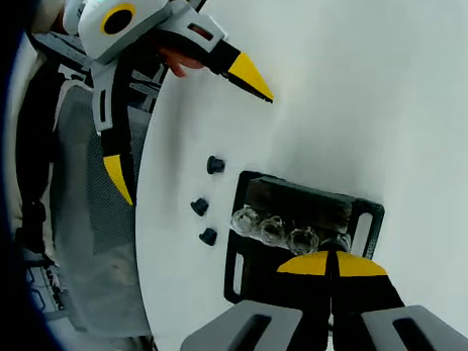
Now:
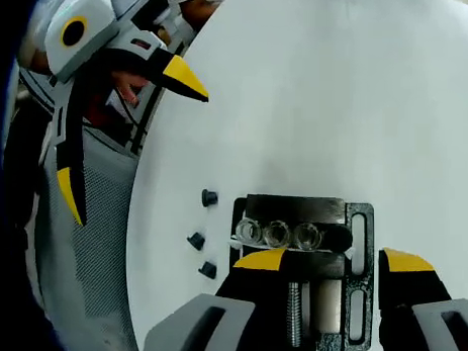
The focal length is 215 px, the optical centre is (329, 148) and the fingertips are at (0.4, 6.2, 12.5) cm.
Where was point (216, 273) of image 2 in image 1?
[215, 240]
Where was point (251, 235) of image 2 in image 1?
[247, 227]
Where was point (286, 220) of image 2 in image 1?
[285, 217]
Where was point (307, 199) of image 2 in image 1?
[313, 196]
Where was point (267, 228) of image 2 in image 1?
[264, 221]
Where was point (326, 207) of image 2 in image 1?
[333, 213]
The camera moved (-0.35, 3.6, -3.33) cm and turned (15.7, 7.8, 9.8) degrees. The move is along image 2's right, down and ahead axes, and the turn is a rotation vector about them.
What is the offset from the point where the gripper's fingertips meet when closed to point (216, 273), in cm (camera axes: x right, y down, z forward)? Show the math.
Same point in image 1: (215, 240)
Lens distortion: large, but it mostly cancels out here
Corrected for the turn = (215, 240) rotated by (-15.7, -7.8, -9.8) degrees = (174, 364)
Parallax in y = 364 - 273 = 91 px
Pixels from centre = 364 - 148 = 216 px
Depth = (focal length * move down - pixels from centre * move ahead) / parallax = (215 * 3.6 - 216 * (-3.33)) / 91 = (774 - (-719.28)) / 91 = 1493.28 / 91 = 16.4 cm
Right of the camera ≈ -11.1 cm
Down from the camera ≈ 12.2 cm
Offset = (right, down, depth) - fingertips = (-11.1, 12.2, 16.4) - (0.4, 6.2, 12.5) = (-11.5, 6.0, 3.9) cm
Would closing now pinch that exact spot? no
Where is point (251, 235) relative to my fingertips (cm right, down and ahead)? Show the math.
Same point in image 1: (247, 227)
Lens distortion: large, but it mostly cancels out here
Corrected for the turn = (247, 227) rotated by (-15.7, -7.8, -9.8) degrees = (218, 332)
Parallax in y = 332 - 235 = 97 px
Pixels from centre = 332 - 148 = 184 px
Depth = (focal length * move down - pixels from centre * move ahead) / parallax = (215 * 3.6 - 184 * (-3.33)) / 97 = (774 - (-612.72)) / 97 = 1386.72 / 97 = 14.3 cm
Right of the camera ≈ -5.8 cm
Down from the camera ≈ 6.4 cm
Offset = (right, down, depth) - fingertips = (-5.8, 6.4, 14.3) - (0.4, 6.2, 12.5) = (-6.2, 0.2, 1.8) cm
Would closing now pinch that exact spot? no
